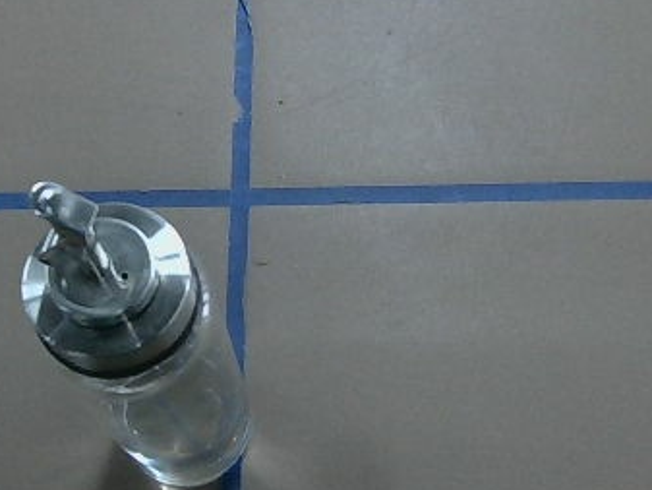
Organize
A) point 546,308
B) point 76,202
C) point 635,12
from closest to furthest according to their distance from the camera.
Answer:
point 76,202 < point 546,308 < point 635,12

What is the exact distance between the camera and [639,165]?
473 millimetres

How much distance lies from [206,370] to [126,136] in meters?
0.209

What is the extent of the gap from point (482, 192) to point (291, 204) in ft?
0.320

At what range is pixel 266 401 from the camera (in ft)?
1.368

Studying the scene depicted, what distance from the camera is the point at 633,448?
411mm

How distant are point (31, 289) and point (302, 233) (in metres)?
0.208

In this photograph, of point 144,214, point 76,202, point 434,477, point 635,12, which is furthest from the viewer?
point 635,12

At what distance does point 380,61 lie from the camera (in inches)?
19.64

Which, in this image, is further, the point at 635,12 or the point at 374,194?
the point at 635,12

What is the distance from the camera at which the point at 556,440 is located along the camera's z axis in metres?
0.412

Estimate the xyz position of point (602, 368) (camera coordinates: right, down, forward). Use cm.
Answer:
(12.8, 5.8, 42.6)

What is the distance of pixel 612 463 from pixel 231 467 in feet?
0.561

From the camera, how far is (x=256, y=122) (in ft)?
1.579

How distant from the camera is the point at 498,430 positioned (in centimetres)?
41.3

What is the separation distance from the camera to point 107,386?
0.270m

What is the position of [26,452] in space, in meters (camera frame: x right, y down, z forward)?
(-0.139, 0.096, 0.404)

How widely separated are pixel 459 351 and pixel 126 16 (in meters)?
0.266

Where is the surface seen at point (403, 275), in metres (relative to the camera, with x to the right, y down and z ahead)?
(0.038, 0.015, 0.445)

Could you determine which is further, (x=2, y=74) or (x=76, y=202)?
(x=2, y=74)

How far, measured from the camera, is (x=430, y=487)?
1.318 ft

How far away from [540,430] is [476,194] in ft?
0.404

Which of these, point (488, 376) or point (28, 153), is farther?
point (28, 153)
